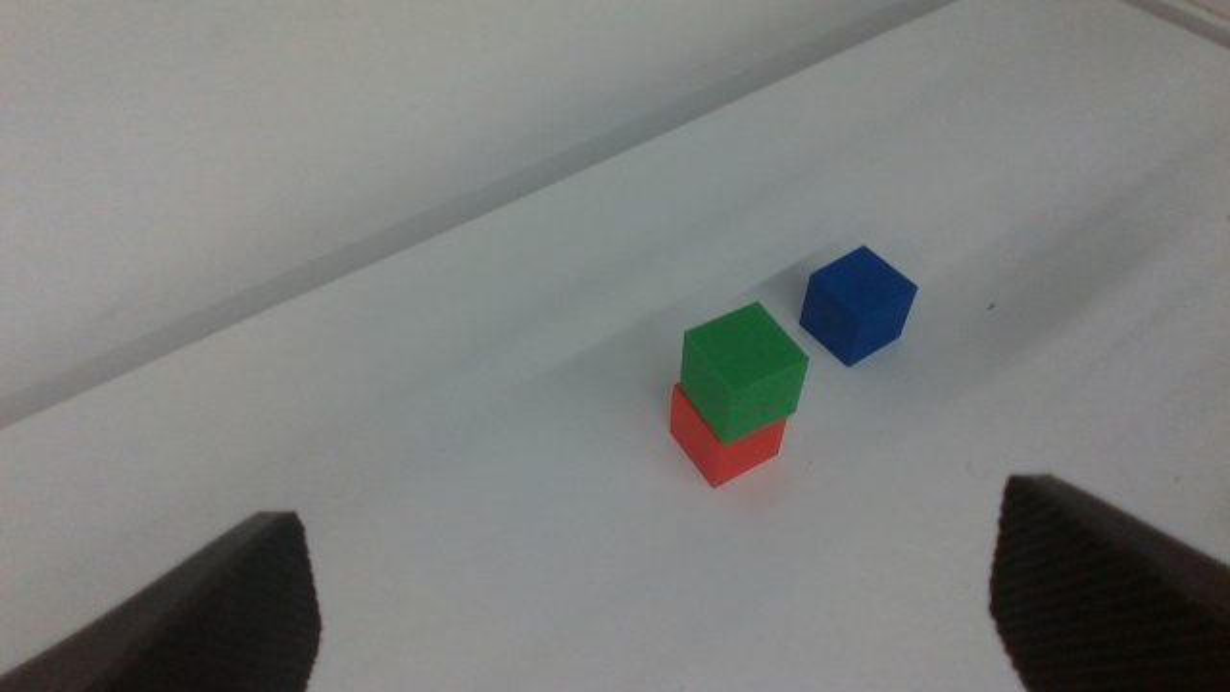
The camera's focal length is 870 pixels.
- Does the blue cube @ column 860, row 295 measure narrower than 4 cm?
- No.
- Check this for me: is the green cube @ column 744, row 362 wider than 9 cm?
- No.
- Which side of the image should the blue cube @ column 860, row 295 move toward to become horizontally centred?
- Left.
